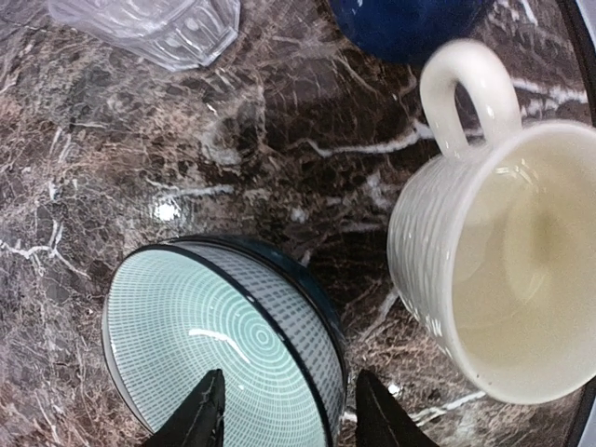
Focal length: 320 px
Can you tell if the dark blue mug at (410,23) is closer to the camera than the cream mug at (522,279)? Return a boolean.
true
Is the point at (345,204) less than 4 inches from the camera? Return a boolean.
false
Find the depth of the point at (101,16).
About 0.185 meters.
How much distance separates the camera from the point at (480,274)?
About 0.146 meters.
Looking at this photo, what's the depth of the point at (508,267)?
The camera is 0.143 meters from the point at (508,267).
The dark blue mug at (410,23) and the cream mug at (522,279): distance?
My estimate is 0.141 meters.
